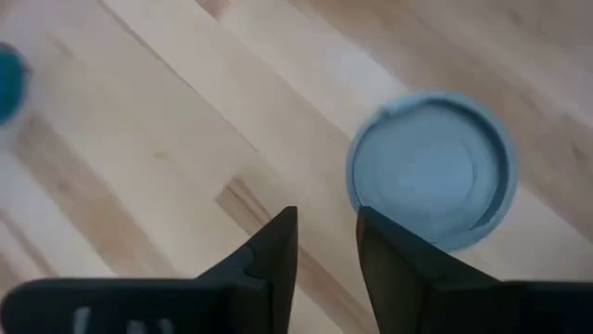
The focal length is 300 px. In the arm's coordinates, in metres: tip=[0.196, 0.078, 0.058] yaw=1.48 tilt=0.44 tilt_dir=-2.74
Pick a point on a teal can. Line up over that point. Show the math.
Teal can: at (13, 68)
Going straight down, the gripper lands at: (347, 205)
Error right in the image ≈ -0.244 m
Error up in the image ≈ 0.096 m
Image right, in the arm's axes = (cos(yaw), sin(yaw)) = (cos(1.48), sin(1.48)) = (0.091, 0.996)
Image up, in the arm's axes = (-sin(yaw), cos(yaw)) = (-0.996, 0.091)
Move = error right · image right + error up · image up = -0.244 · (0.091, 0.996) + 0.096 · (-0.996, 0.091) = (-0.118, -0.234) m
New position = tip + move = (0.196, 0.078) + (-0.118, -0.234) = (0.078, -0.156) m
Length of the move = √((-0.118)² + (-0.234)²) = 0.262 m
Lined up to begin with (within 0.02 m)? 0.262 ≥ 0.02, so no
